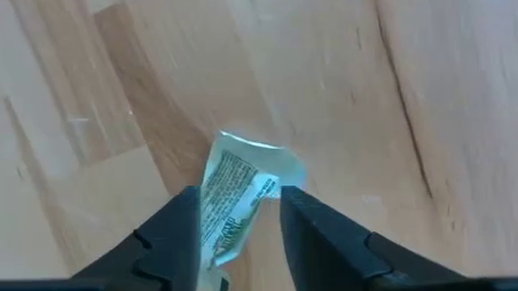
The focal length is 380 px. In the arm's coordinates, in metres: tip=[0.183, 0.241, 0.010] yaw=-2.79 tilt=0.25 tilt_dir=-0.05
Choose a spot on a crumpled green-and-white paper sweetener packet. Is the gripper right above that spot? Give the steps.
Crumpled green-and-white paper sweetener packet: at (236, 196)
Spot straight below the gripper: (256, 187)
Gap right in the picture: about -0.007 m
Gap up in the picture: about -0.004 m
Picture right, in the arm's axes = (cos(yaw), sin(yaw)) = (cos(-2.79), sin(-2.79)) = (-0.939, -0.344)
Picture up, in the arm's axes = (-sin(yaw), cos(yaw)) = (0.344, -0.939)
Move = gap right * picture right + gap up * picture up = -0.007 * (-0.939, -0.344) + (-0.004) * (0.344, -0.939) = (0.005, 0.006) m
Target = tip + move = (0.183, 0.241) + (0.005, 0.006) = (0.188, 0.247) m
Distance to move = sqrt(0.005^2 + 0.006^2) = 0.008 m
Lined up (within 0.02 m)? 0.008 < 0.02, so yes
